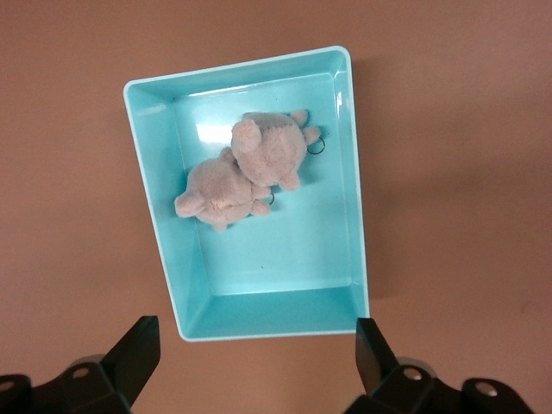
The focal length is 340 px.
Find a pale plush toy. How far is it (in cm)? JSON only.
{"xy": [219, 196], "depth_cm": 40.6}
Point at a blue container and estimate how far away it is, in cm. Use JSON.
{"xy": [282, 273], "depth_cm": 50.3}
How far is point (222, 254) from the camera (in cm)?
50.5
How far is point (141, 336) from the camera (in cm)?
13.3
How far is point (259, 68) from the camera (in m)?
0.358
